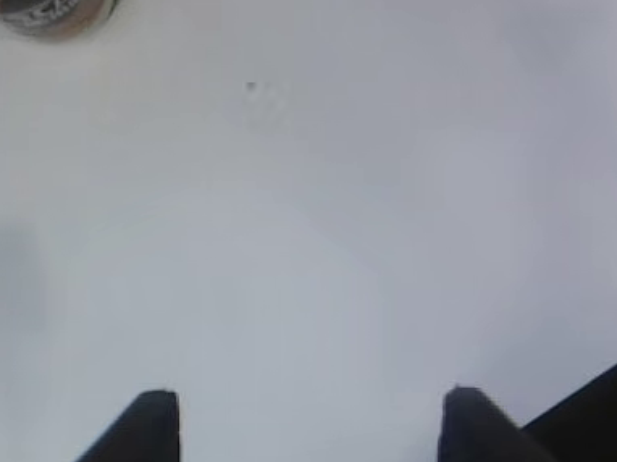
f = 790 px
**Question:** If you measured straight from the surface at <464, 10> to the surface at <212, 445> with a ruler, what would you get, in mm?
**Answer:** around 219 mm

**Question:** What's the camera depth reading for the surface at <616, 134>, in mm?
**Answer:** around 349 mm

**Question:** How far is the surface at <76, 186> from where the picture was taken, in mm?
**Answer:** around 344 mm

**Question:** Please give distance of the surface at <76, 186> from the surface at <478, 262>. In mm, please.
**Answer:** around 179 mm

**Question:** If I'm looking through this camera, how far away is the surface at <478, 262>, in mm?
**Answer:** around 351 mm

